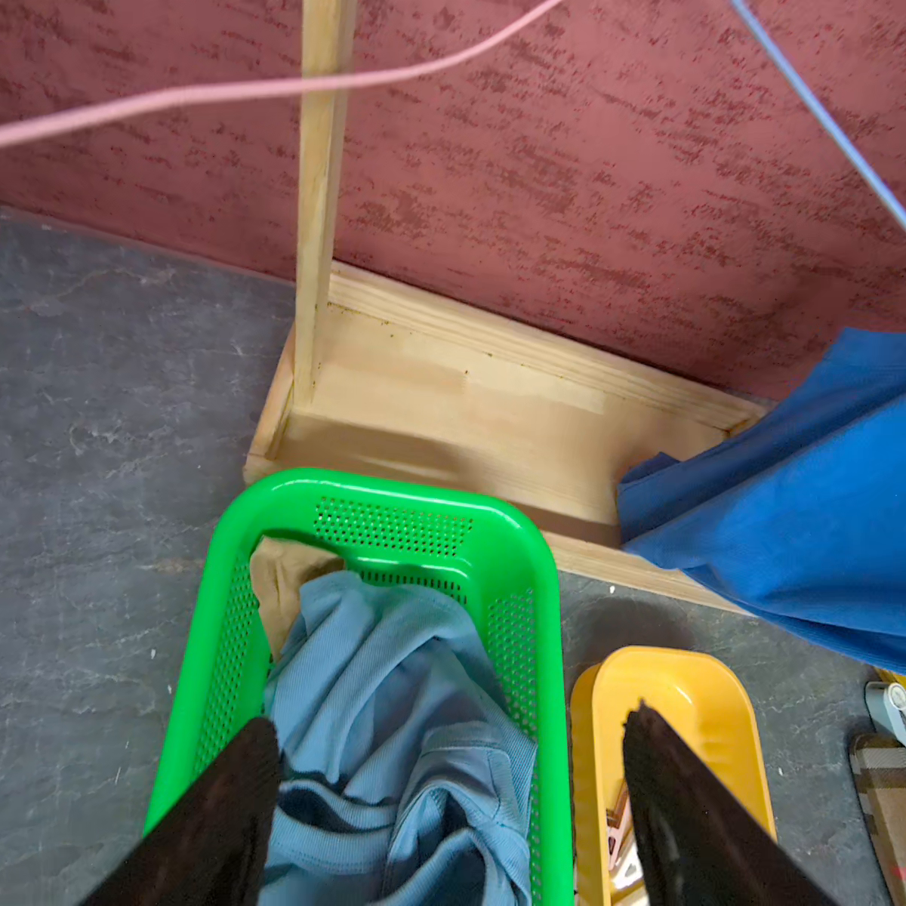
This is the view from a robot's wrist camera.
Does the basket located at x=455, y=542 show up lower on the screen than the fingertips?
No
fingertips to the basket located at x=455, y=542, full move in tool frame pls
Right by 0.3 centimetres; down by 19.3 centimetres; forward by 31.6 centimetres
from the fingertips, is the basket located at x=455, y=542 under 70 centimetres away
Yes
